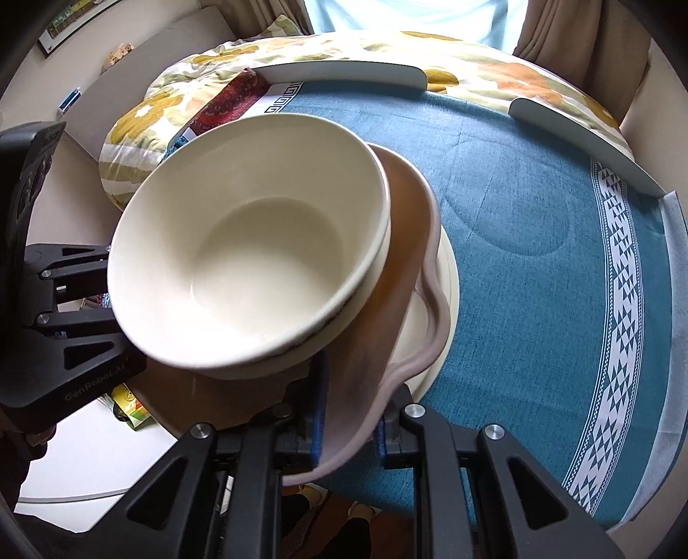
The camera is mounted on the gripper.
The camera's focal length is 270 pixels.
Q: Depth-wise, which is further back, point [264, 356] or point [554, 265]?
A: Point [554, 265]
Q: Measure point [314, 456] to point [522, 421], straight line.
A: Approx. 14.2cm
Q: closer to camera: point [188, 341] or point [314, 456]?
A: Point [314, 456]
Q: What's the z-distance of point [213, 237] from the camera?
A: Approx. 12.8cm
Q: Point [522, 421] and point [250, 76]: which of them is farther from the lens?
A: Point [250, 76]
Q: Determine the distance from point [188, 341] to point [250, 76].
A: Approx. 38.7cm
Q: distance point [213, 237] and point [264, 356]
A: Approx. 9.4cm
